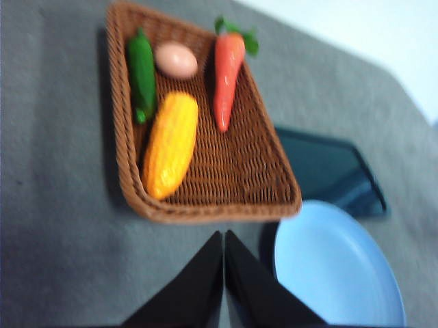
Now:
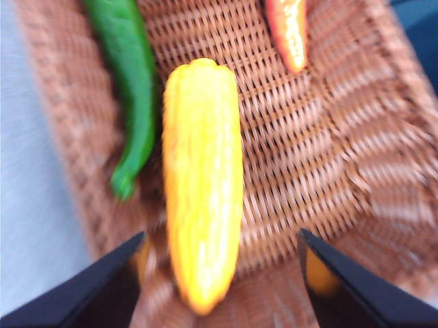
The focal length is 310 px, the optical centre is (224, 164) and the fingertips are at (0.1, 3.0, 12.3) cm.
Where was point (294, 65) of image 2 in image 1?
[222, 126]
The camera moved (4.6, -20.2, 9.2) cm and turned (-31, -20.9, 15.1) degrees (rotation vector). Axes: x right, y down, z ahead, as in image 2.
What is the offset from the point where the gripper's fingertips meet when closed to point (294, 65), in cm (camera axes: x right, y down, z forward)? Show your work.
Match in image 1: (222, 126)
Lens distortion: small
Without the rotation = (222, 126) rotated by (31, 20.9, -15.1) degrees = (316, -105)
Disparity in y = -105 − 65 = -170 px
Pixels from centre = -105 − 164 = -269 px
Depth = (focal length × move down − pixels from centre × move ahead) / disparity = (310 × (-20.2) − (-269) × 9.2) / (-170) = (-6262 − (-2474.8)) / (-170) = -3787.2 / (-170) = 22.3 cm
Right of the camera = (x − centre x) × depth / focal length = (294 − 224) × 22.3 / 310 = 5.0 cm
Down from the camera = (y − centre y) × depth / focal length = (65 − 164) × 22.3 / 310 = -7.1 cm
From the fingertips = (right, down, depth) − fingertips = (5.0, -7.1, 22.3) − (0.1, 3.0, 12.3) = (4.9, -10.1, 10.0) cm
Would the fingertips close on that exact spot? no
